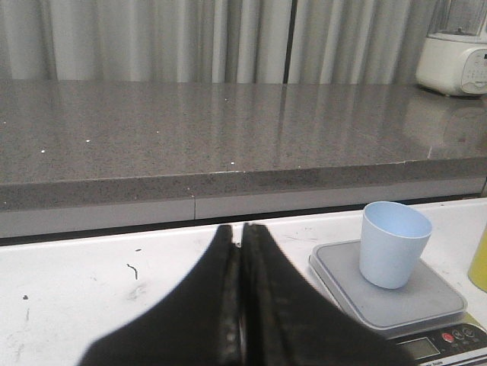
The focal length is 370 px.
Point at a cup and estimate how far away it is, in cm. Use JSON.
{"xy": [388, 264], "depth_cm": 42.6}
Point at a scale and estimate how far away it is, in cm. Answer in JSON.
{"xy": [421, 316], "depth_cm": 41.5}
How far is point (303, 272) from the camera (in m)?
0.520
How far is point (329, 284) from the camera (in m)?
0.459
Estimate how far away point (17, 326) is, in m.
0.408
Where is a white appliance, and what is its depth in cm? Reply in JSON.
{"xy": [452, 66], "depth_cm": 112.3}
